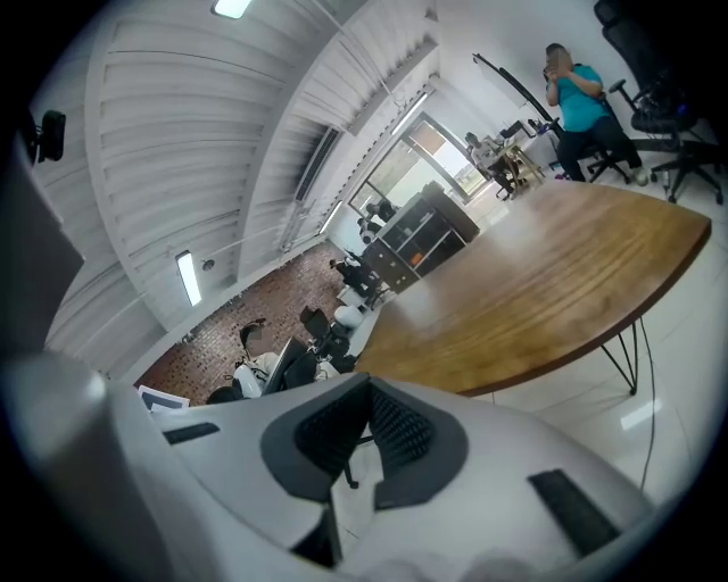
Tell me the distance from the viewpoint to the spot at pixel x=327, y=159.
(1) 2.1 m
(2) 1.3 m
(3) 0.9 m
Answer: 1
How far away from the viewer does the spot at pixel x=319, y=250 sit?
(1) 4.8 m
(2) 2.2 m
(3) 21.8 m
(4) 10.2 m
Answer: 1
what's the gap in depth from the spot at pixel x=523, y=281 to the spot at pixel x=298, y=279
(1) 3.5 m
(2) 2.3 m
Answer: 1
